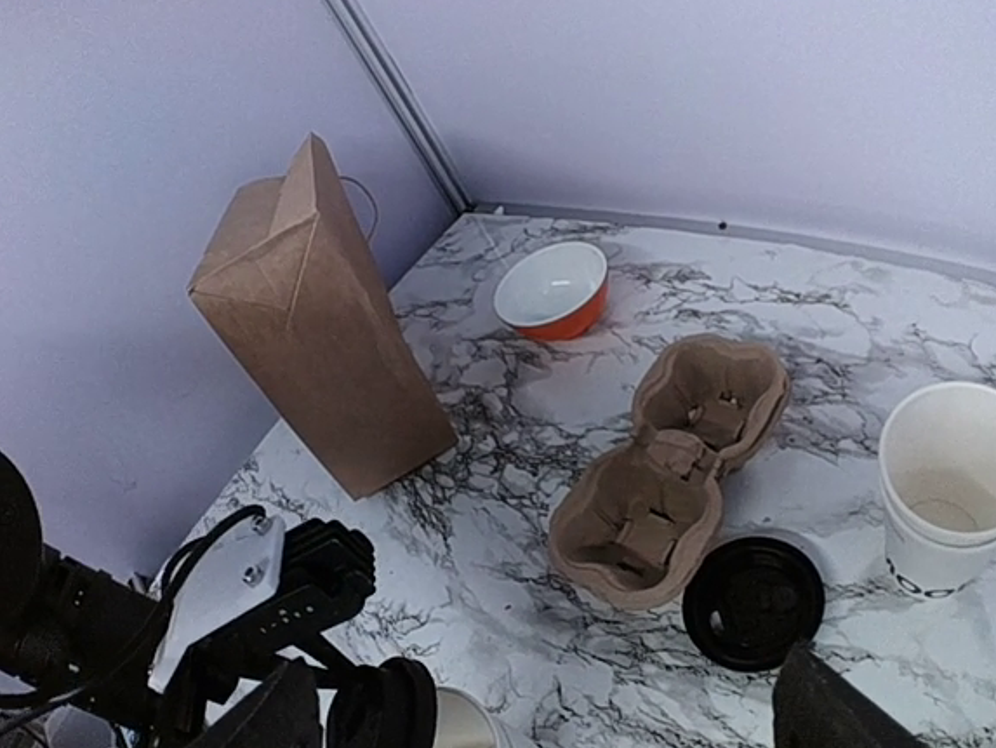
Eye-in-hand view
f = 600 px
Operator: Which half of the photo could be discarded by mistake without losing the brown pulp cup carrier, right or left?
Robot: Left.
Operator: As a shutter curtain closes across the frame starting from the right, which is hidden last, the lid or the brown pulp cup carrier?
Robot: The lid.
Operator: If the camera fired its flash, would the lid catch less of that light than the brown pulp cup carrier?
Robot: No.
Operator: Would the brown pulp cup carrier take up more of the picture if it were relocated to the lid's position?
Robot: Yes.
